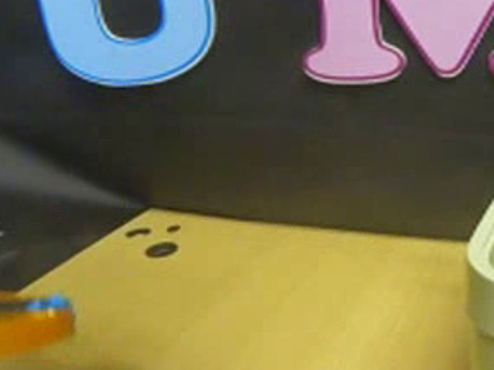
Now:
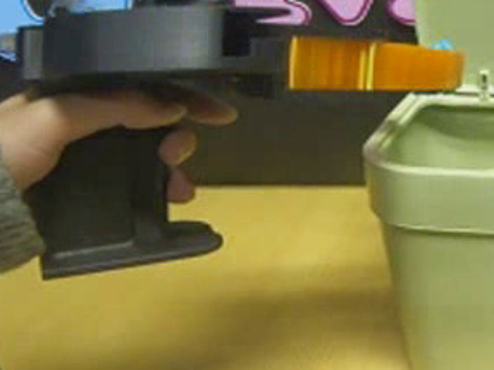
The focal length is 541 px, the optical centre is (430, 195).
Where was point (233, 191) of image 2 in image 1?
[306, 233]
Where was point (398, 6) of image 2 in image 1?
out of view
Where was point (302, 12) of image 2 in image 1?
[396, 59]
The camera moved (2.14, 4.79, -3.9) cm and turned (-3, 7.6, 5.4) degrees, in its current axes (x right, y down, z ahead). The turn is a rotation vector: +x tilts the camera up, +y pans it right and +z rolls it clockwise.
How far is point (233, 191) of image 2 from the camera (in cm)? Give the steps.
Match in image 1: (306, 233)
Lens distortion: too large to triangulate
Depth by eye: about 88.6 cm
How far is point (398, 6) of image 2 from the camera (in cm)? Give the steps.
Match in image 1: out of view, so can't triangulate
Depth by eye: about 59.2 cm
